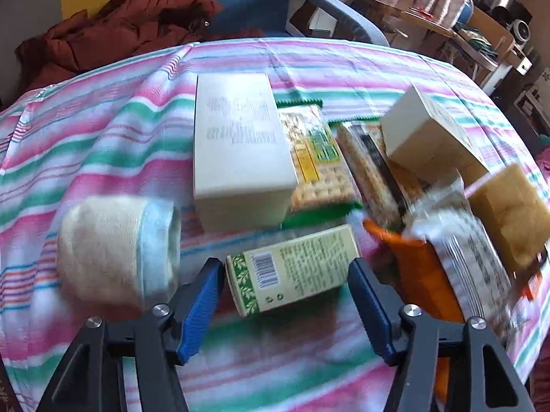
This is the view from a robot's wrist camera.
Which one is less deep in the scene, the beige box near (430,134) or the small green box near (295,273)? the small green box
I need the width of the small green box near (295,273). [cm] 3 centimeters
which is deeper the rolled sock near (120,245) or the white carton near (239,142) the white carton
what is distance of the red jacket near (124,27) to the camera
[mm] 301 millimeters
